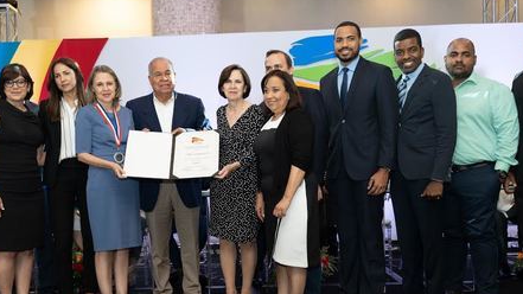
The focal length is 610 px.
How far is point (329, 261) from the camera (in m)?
5.090
